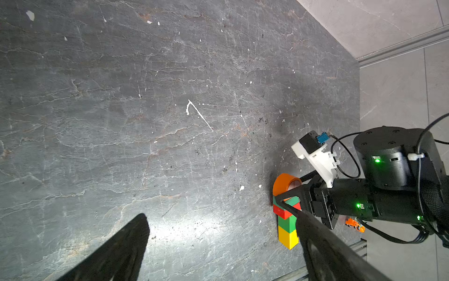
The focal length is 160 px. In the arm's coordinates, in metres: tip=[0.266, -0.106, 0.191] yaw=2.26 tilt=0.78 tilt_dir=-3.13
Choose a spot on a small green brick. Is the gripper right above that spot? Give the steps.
Small green brick: pixel (287, 223)
Where the gripper would land: (163, 181)
Offset right in the image: about 0.258 m
Offset up in the image: about -0.105 m
Image right, in the arm's axes = (cos(yaw), sin(yaw)) = (cos(2.26), sin(2.26)) = (-0.636, 0.772)
Image up, in the arm's axes = (-sin(yaw), cos(yaw)) = (-0.772, -0.636)
Move = offset right * image right + offset up * image up = 0.258 * (-0.636, 0.772) + (-0.105) * (-0.772, -0.636) = (-0.083, 0.266) m
New position = tip + move = (0.266, -0.106) + (-0.083, 0.266) = (0.183, 0.160) m
Length of the move = sqrt((-0.083)^2 + 0.266^2) = 0.279 m
Lined up (within 0.02 m)? 0.279 >= 0.02, so no
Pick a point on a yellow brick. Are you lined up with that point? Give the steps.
Yellow brick: pixel (289, 239)
Where the gripper would land: (163, 181)
Offset right in the image: about 0.264 m
Offset up in the image: about -0.139 m
Image right, in the arm's axes = (cos(yaw), sin(yaw)) = (cos(2.26), sin(2.26)) = (-0.636, 0.772)
Image up, in the arm's axes = (-sin(yaw), cos(yaw)) = (-0.772, -0.636)
Move = offset right * image right + offset up * image up = 0.264 * (-0.636, 0.772) + (-0.139) * (-0.772, -0.636) = (-0.061, 0.292) m
New position = tip + move = (0.266, -0.106) + (-0.061, 0.292) = (0.205, 0.186) m
Length of the move = sqrt((-0.061)^2 + 0.292^2) = 0.298 m
Lined up (within 0.02 m)? 0.298 >= 0.02, so no
